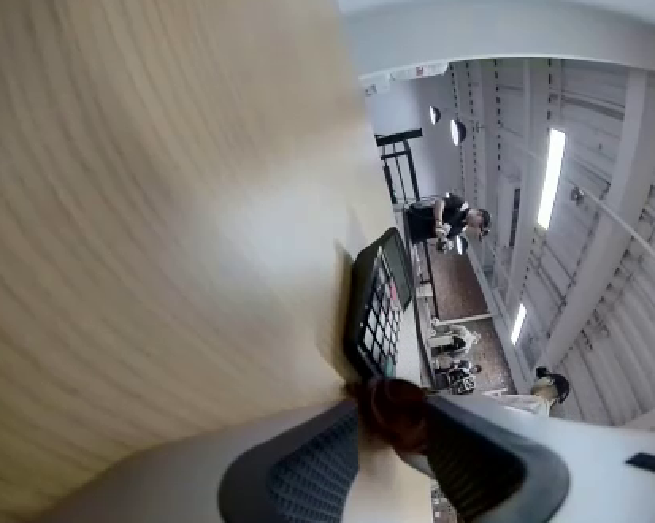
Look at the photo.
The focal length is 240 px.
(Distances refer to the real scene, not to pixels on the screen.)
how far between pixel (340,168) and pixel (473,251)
approx. 4.906 m

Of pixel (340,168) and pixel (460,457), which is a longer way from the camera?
pixel (340,168)

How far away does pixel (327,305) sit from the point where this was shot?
approx. 0.165 m

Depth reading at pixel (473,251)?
approx. 4.207 m

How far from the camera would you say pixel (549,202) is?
approx. 1.979 m

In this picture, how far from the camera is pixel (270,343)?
approx. 0.103 m

